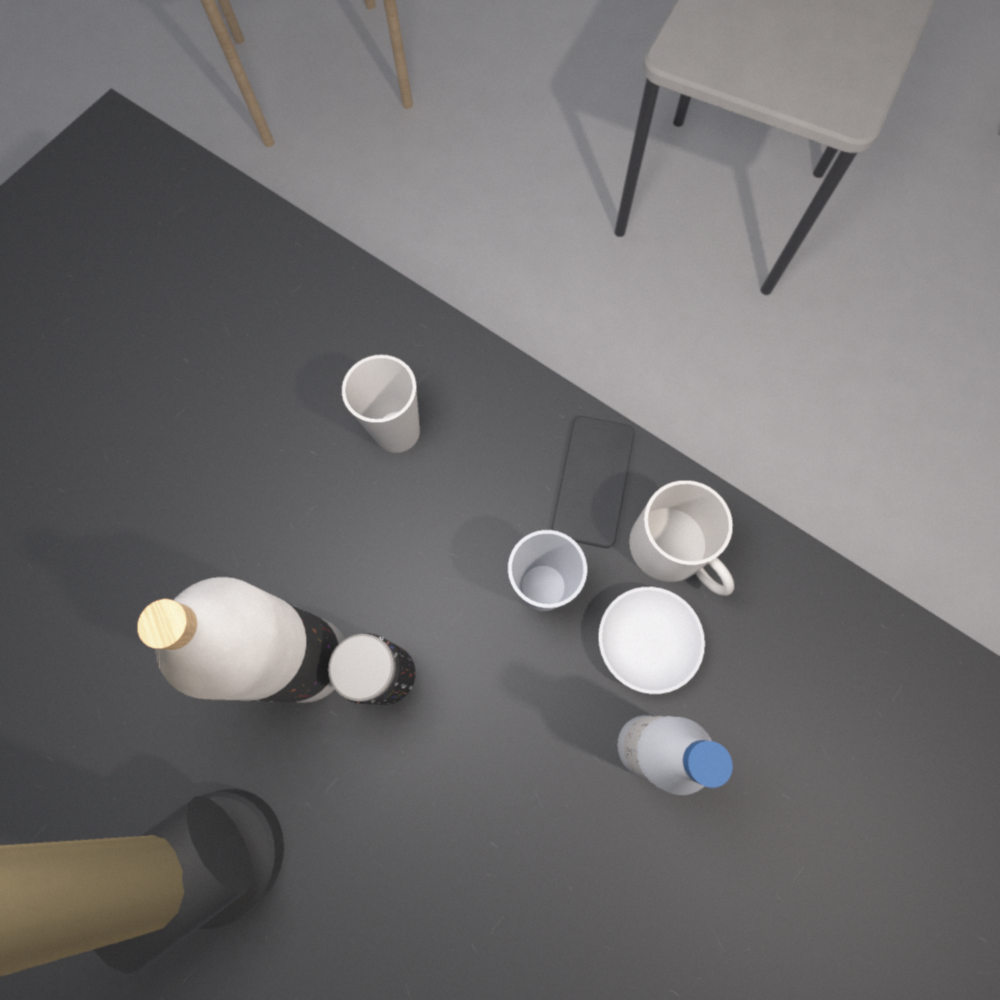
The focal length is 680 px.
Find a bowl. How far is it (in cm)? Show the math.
Location: (651, 640)
Edges: (613, 602), (689, 678)
Size in pixels = sqrt((689 - 613)**2 + (678 - 602)**2) = 107 px
Real size ~ 10.7 cm
Distance = focal length * real size / size in pixels = 680 * 10.7 / 107 = 68.0 cm
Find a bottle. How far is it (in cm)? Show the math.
Location: (240, 644)
Edges: (238, 699), (243, 581)
Size in pixels = sqrt((243 - 238)**2 + (699 - 581)**2) = 118 px
Real size ~ 8.6 cm
Distance = focal length * real size / size in pixels = 680 * 8.6 / 118 = 49.6 cm
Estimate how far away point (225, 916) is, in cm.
61.8
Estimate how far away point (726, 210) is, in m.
1.690
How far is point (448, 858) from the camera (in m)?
0.660
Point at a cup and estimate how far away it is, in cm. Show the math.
Location: (382, 399)
Edges: (357, 363), (418, 435)
Size in pixels = sqrt((418 - 357)**2 + (435 - 363)**2) = 94 px
Real size ~ 10.5 cm
Distance = focal length * real size / size in pixels = 680 * 10.5 / 94 = 76.0 cm
